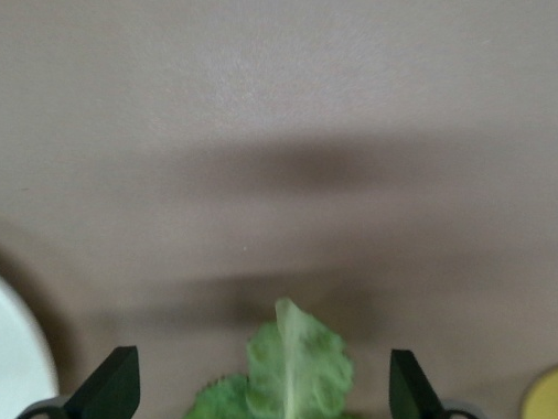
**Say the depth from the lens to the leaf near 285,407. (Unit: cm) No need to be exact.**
Around 24 centimetres.

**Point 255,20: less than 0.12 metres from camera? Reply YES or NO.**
NO

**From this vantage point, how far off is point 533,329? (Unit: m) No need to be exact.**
0.24 metres or so.

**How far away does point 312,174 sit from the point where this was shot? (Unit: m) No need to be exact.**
0.23 metres, roughly.

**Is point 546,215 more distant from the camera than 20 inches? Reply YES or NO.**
NO

